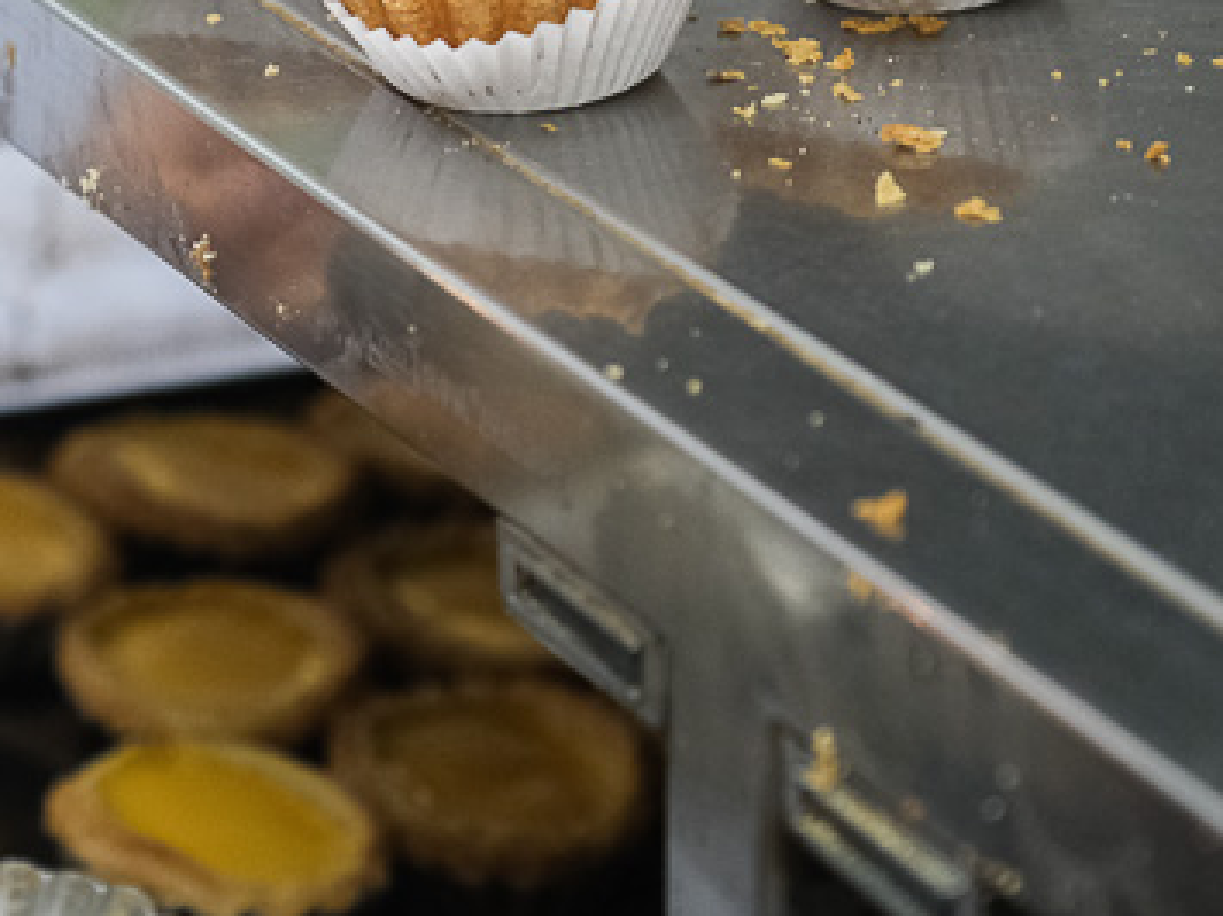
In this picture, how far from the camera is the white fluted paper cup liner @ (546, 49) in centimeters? approximately 93.9 cm
